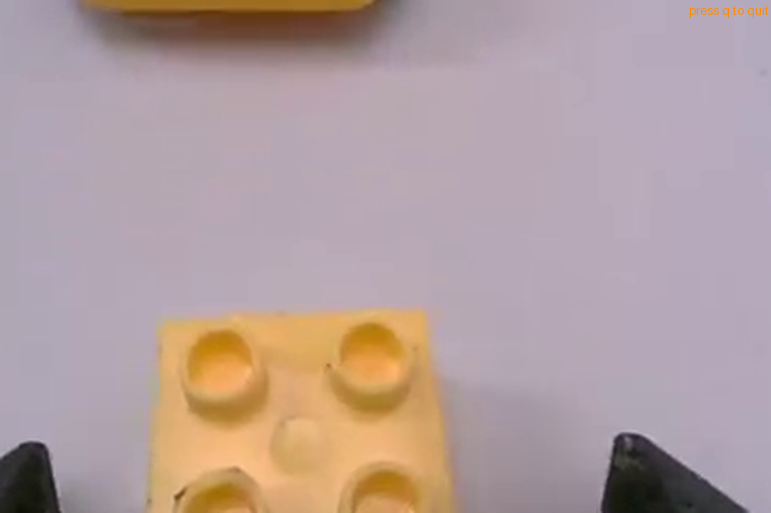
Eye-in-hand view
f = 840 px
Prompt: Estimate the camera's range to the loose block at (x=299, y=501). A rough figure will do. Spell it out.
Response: eight centimetres

